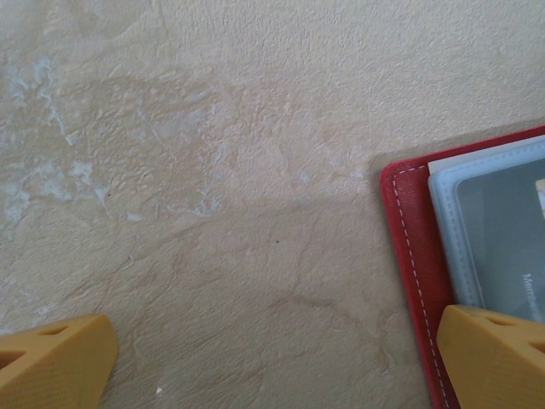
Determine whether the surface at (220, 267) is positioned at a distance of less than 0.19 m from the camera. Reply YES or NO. YES
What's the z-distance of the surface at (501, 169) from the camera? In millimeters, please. I'd say 91 mm.
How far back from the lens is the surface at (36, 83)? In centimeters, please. Around 9.7 cm.
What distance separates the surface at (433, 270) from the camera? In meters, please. The surface at (433, 270) sits about 0.095 m away.
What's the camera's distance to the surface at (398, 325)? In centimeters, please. Depth: 9.8 cm.
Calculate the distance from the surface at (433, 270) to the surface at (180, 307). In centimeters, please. Looks like 7.4 cm.
